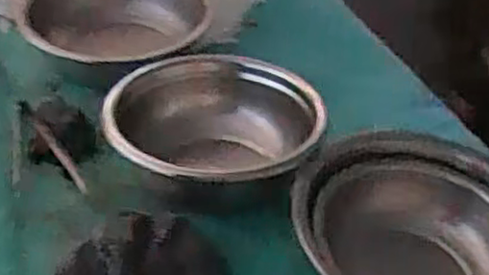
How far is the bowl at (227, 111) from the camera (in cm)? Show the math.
Endpoints: (99, 118), (328, 118)
Real size: about 34.6 cm
Size in the image = 328 - 99 = 229 px
Focal length: about 700 px
Depth = focal length * real size / size in the image = 700 * 34.6 / 229 = 105.8 cm
